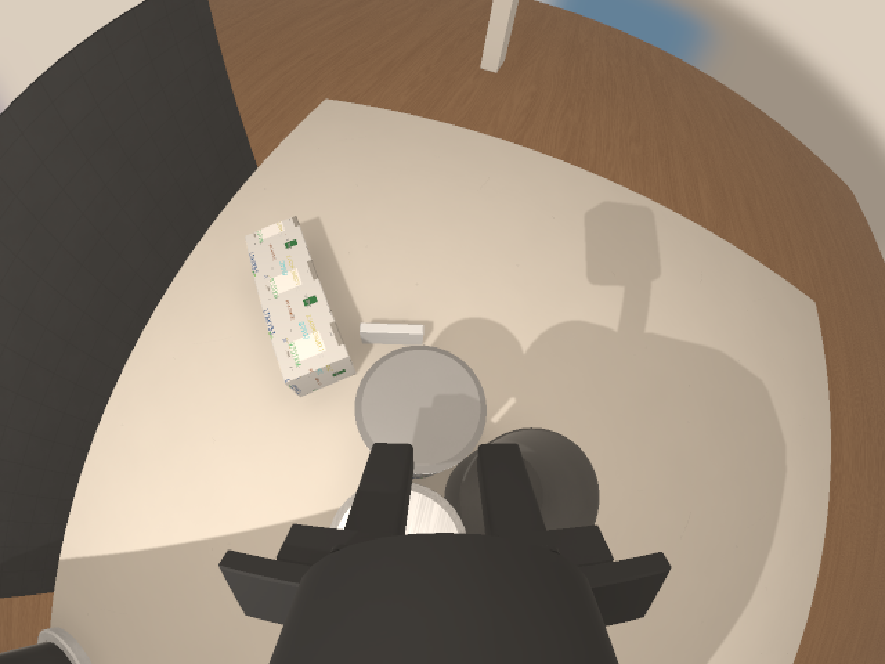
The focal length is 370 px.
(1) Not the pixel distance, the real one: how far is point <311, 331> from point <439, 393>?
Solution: ~5.3 inches
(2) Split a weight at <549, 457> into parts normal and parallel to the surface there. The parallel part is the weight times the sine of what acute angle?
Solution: ~89°
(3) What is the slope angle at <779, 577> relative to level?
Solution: ~0°
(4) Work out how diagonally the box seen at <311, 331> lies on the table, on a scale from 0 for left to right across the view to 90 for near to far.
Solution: ~63°
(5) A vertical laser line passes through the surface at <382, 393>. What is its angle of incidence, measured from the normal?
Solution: ~0°
